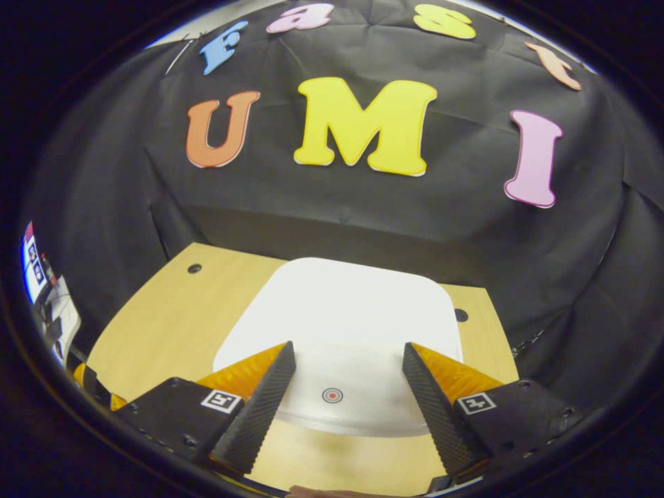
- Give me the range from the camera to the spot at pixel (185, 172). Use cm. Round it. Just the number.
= 65
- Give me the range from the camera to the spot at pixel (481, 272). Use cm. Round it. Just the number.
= 59
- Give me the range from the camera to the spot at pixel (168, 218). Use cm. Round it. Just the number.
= 80
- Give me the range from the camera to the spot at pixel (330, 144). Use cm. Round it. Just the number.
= 53
